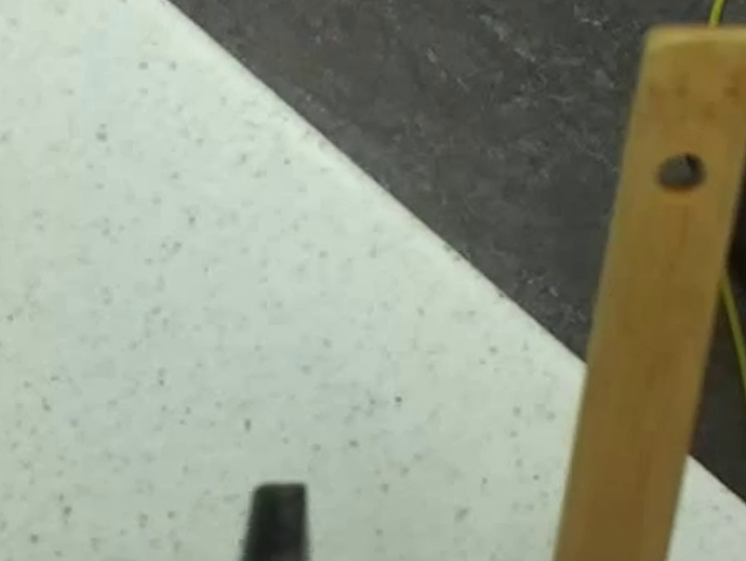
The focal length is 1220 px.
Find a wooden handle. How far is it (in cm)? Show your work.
Pixel: (703, 62)
Opposite edges: (580, 407), (694, 429)
Apparent size = sqrt((694 - 580)^2 + (429 - 407)^2) = 116 px
Real size: about 1.2 cm
Depth = focal length * real size / apparent size = 1220 * 1.2 / 116 = 12.6 cm
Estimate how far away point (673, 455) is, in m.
0.133
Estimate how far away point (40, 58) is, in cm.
30.9
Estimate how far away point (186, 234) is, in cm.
29.9
